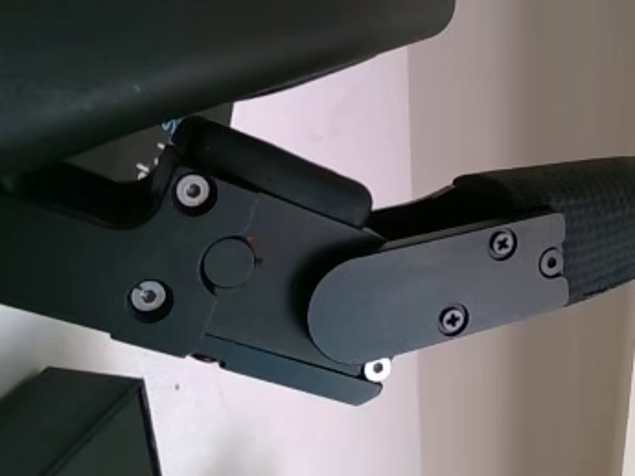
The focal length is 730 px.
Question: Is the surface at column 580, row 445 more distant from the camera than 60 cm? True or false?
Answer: false

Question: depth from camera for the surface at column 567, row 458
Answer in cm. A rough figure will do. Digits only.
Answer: 32

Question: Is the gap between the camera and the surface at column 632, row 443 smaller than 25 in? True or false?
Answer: true

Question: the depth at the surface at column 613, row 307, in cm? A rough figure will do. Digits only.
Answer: 28

